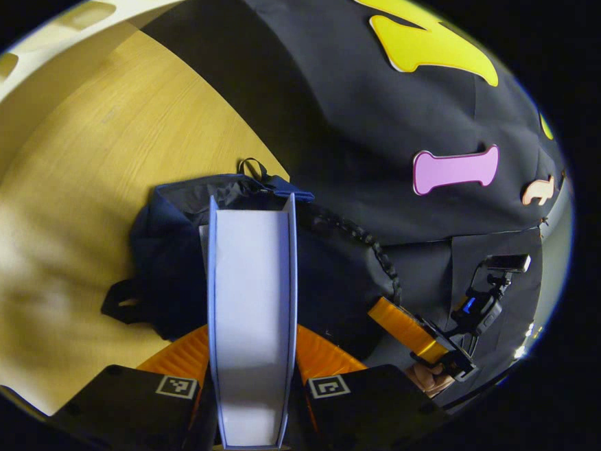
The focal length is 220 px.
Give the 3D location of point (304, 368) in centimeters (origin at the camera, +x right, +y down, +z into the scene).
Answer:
(0.6, 7.3, 7.9)

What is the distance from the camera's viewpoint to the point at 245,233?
0.098 m

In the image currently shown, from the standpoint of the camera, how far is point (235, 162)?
1.298 feet

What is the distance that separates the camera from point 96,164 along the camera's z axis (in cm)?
13.7

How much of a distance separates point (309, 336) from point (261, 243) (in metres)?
0.072

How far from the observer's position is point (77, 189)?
120mm

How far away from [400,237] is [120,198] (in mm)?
758

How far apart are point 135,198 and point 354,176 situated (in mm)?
538

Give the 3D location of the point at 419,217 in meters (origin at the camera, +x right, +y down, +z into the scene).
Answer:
(0.431, -0.036, 0.695)

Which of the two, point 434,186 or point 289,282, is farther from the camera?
point 434,186

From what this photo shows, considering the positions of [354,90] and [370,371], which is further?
[354,90]

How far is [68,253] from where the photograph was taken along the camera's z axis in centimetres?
11.2

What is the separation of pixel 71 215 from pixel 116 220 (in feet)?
0.188

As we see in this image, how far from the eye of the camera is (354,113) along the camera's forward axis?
1.247 feet

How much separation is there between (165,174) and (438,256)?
76.8 centimetres

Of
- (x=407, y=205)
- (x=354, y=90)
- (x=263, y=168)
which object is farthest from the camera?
(x=407, y=205)

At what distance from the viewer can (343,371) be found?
7.6cm

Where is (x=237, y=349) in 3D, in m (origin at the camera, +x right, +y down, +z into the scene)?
(-0.027, 0.066, 0.083)

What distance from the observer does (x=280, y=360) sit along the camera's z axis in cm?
8.6

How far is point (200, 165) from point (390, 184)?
0.522m

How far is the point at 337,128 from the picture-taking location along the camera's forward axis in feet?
1.399

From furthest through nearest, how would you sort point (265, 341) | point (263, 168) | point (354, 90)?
point (263, 168) > point (354, 90) > point (265, 341)

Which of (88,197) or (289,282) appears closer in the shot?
(289,282)
